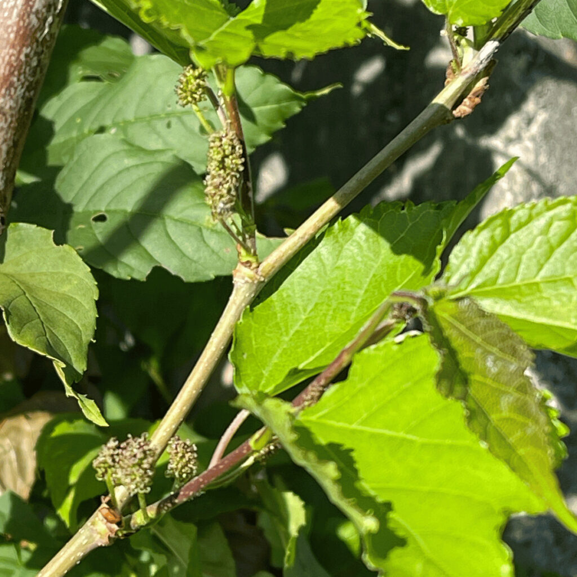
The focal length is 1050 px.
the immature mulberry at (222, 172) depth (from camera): 18.9 cm.
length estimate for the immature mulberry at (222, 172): 1.6 cm.
